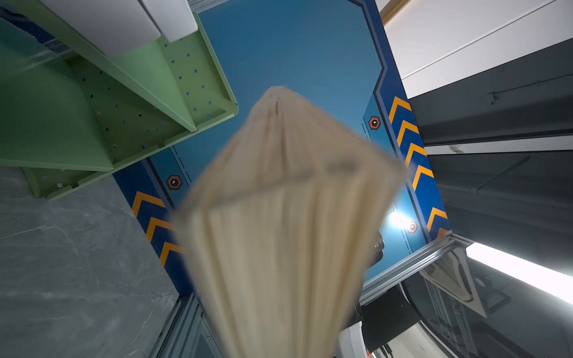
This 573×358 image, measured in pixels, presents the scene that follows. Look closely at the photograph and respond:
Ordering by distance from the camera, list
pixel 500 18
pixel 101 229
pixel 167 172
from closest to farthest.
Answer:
pixel 101 229
pixel 167 172
pixel 500 18

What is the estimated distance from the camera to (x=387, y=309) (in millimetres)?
780

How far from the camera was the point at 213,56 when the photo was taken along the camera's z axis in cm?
35.8

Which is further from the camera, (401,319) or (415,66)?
(415,66)

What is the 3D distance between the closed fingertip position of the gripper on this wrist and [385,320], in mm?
912

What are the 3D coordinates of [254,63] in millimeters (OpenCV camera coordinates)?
(-77, -326, 626)

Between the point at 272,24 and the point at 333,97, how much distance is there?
28.6 centimetres

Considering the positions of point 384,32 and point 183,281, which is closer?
point 183,281

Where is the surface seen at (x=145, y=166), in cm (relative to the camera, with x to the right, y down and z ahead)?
(-39.7, -2.6, 59.8)

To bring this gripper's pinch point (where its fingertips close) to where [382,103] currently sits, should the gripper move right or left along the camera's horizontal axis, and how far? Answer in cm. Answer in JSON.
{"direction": "right", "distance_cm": 36.0}

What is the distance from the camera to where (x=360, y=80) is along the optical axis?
680 mm

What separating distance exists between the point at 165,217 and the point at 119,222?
0.461 ft

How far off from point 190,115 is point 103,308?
0.35 meters

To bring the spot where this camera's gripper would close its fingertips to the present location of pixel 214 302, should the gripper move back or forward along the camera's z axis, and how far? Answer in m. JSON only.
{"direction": "back", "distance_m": 0.044}

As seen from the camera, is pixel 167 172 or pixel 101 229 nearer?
pixel 101 229

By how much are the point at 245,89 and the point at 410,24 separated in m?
1.82

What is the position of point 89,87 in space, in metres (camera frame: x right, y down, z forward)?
(-0.331, -0.143, 0.349)

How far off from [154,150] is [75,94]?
0.469 ft

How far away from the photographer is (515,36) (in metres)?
1.18

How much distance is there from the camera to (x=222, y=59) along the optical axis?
61.1cm

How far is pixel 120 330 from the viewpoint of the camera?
369 mm

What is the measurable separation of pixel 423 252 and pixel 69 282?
0.99 metres

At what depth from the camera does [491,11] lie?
4.006 feet

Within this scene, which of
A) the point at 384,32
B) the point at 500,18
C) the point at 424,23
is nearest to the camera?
the point at 384,32

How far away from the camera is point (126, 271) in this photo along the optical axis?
43.7 cm

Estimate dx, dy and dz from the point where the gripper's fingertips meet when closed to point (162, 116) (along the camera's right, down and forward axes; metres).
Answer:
(-0.209, -0.150, 0.268)

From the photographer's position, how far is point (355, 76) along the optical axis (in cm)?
67.6
